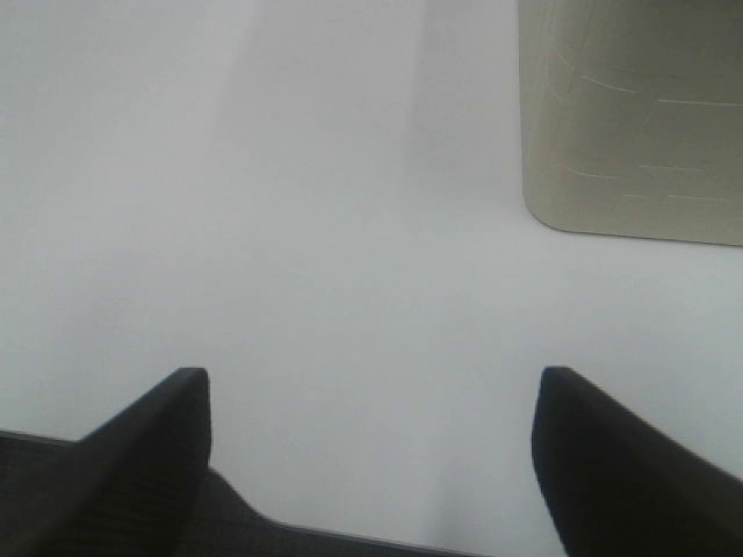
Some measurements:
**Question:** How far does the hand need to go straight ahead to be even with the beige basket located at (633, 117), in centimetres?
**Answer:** 20.3

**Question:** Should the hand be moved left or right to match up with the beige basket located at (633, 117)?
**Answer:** right

